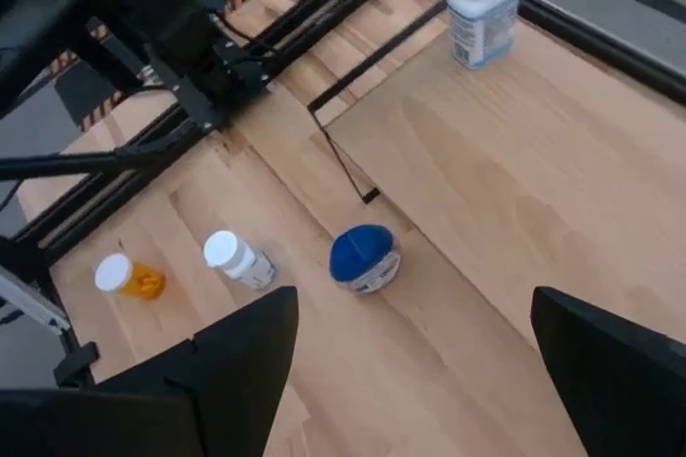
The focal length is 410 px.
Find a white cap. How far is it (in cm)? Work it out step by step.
Position in the image: (113, 272)
Opposite edges: (98, 287), (127, 259)
Span in pixels = sqrt((127 - 98)^2 + (287 - 259)^2) = 40 px
Real span ≈ 4.5 cm
Distance = focal length * real span / span in pixels = 410 * 4.5 / 40 = 46.1 cm
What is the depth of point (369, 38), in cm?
60.7
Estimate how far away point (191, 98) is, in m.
0.602
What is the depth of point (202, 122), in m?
0.585
